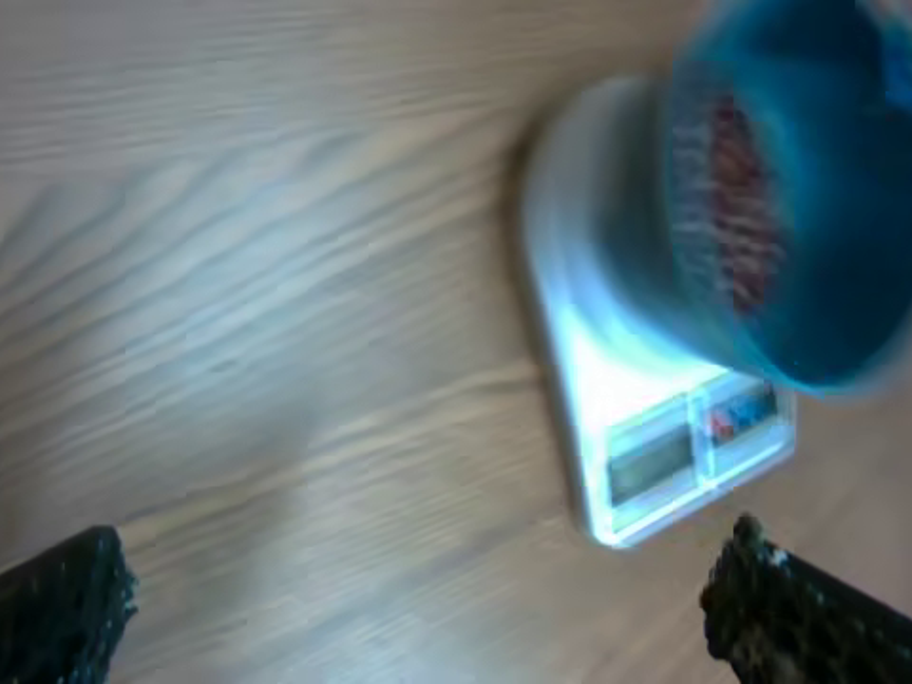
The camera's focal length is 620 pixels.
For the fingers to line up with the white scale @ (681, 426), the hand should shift 5.0 in right.
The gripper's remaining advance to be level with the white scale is 7.7 in.
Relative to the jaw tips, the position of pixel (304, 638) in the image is lower.
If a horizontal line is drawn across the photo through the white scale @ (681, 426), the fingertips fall below it.
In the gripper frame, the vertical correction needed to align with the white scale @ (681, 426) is 4.1 in down.
